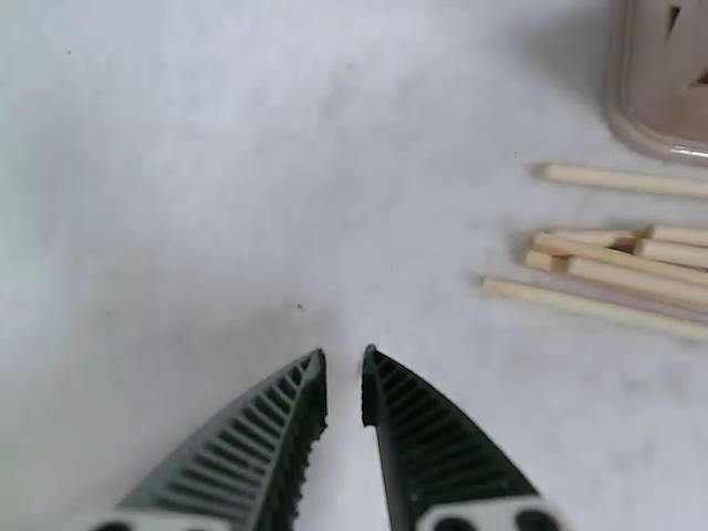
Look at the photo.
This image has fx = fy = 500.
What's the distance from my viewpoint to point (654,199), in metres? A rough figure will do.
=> Around 0.15 metres.
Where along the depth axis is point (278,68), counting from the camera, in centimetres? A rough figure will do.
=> Estimated at 17 centimetres.
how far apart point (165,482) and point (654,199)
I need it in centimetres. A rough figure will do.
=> approx 15 centimetres
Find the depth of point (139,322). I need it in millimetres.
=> 148 millimetres.
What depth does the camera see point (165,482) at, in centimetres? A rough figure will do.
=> I'd estimate 8 centimetres.
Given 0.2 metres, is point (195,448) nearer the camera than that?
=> yes
